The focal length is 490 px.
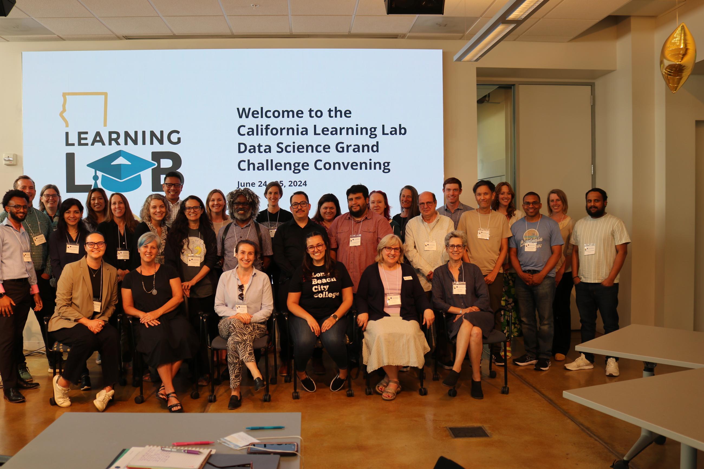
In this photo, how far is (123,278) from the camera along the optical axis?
13.8ft

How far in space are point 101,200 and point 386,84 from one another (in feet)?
10.4

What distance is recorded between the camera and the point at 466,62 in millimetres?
5668

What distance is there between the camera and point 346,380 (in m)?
4.14

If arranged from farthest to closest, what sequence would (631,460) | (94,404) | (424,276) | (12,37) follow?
(12,37) → (424,276) → (94,404) → (631,460)

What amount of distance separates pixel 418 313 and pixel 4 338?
3224 mm

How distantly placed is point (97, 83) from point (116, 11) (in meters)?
0.97

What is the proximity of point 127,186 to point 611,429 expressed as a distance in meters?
5.07

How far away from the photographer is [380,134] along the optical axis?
18.1ft

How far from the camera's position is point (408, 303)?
398 centimetres

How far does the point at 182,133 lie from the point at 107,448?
4.30 meters

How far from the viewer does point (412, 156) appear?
18.2 ft

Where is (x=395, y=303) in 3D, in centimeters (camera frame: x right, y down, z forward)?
(35, 56, 394)

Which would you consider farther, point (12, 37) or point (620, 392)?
point (12, 37)

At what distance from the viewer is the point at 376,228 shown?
4348 millimetres

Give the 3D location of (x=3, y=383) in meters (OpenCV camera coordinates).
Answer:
(-2.71, 1.16, 3.82)

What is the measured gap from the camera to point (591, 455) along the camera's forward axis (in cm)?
279

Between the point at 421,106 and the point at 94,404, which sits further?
the point at 421,106

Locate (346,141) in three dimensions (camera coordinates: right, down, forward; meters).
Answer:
(-0.06, -1.05, 5.51)

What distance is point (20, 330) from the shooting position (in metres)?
3.90

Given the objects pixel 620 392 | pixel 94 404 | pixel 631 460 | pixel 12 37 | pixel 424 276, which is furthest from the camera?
pixel 12 37

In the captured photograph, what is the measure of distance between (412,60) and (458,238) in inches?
99.2
